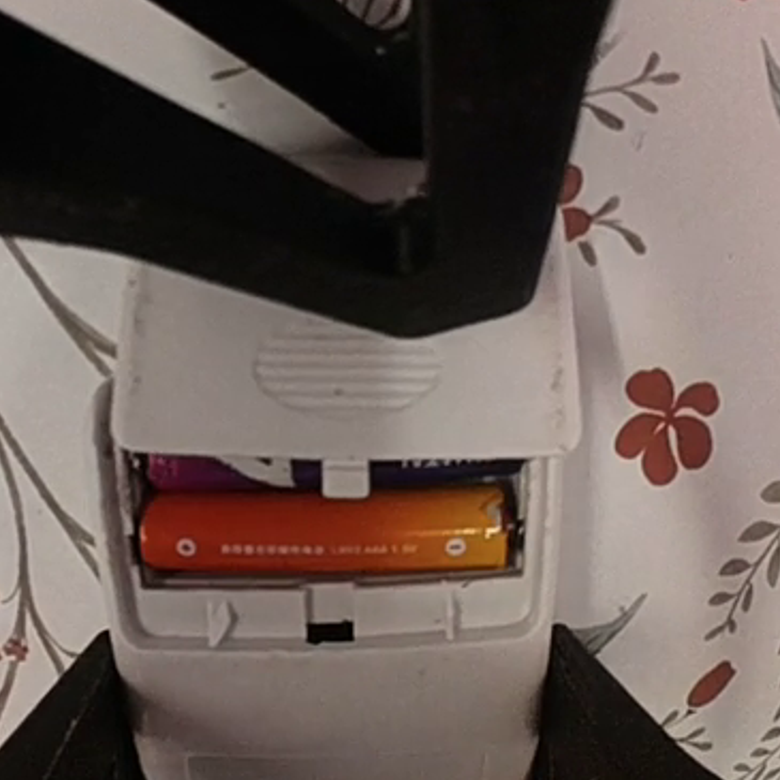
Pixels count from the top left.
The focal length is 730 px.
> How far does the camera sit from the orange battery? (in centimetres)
7.7 centimetres
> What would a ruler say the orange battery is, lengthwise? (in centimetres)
4.1 centimetres
